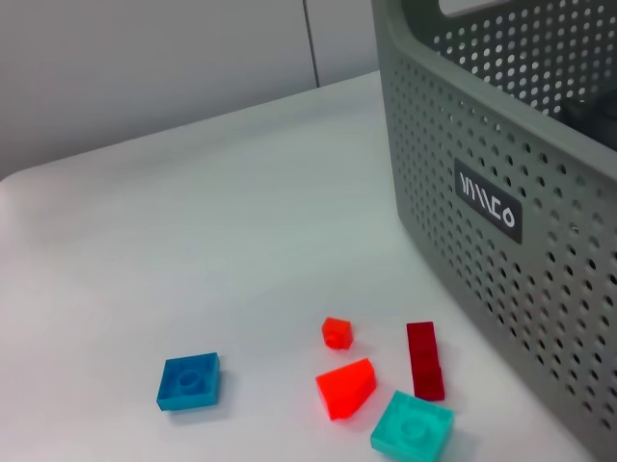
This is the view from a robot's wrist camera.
- Is the spot at (321, 243) nearer to the camera than the spot at (571, 435), or the other way round?
- The spot at (571, 435)
- Of the spot at (130, 21) and the spot at (521, 416), which has the smaller depth?
- The spot at (521, 416)
- The spot at (224, 387) is how far from the camera?
- 13.5 in
- Could you estimate how far the spot at (541, 96) is from the camera?
- 18.1 in
- Depth to the spot at (481, 381), please.
- 12.4 in
